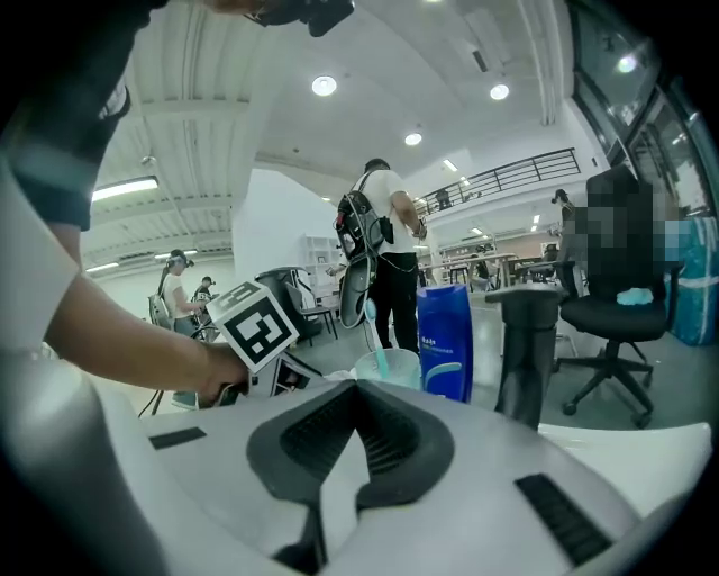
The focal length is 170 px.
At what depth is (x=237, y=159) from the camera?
1384 millimetres

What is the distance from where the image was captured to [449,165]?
4.711 metres

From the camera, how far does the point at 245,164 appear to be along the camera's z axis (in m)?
1.467

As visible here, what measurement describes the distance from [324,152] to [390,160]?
7.869 ft

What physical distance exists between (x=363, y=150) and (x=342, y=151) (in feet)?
2.388

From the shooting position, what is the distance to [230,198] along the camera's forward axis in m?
2.229

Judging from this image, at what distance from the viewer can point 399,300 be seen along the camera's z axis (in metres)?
0.977

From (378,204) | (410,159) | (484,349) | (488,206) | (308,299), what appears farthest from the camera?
(410,159)

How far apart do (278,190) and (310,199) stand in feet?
2.618

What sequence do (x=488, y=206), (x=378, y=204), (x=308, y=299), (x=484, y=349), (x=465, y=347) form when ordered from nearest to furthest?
1. (x=465, y=347)
2. (x=378, y=204)
3. (x=484, y=349)
4. (x=308, y=299)
5. (x=488, y=206)

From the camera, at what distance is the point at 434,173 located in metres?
5.225

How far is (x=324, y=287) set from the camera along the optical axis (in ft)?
11.073

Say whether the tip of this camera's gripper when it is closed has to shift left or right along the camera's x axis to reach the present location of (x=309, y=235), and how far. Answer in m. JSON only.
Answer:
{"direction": "left", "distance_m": 1.041}

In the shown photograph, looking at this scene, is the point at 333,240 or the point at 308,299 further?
the point at 333,240

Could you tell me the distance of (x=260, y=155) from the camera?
12.961 feet

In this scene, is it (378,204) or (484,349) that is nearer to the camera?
(378,204)

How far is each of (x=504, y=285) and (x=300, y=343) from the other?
7.460 ft

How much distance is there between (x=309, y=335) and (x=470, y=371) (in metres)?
2.249

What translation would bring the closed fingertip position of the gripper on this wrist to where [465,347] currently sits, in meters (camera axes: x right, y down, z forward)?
(0.100, -0.007, 0.024)

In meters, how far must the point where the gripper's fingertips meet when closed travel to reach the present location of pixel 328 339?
2.181

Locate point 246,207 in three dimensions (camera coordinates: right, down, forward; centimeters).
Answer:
(-173.0, -132.5, 215.5)

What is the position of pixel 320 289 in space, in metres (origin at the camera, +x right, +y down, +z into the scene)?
(-0.764, -0.083, 3.289)

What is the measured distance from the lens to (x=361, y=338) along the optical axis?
81.22 inches

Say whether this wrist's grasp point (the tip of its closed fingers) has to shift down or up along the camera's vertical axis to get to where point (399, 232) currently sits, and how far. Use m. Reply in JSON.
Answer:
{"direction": "up", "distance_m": 0.417}

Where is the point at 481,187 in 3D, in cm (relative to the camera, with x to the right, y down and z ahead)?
(393.9, -344.7, 425.2)

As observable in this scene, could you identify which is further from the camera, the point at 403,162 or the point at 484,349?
the point at 403,162

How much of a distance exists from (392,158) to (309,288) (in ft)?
19.294
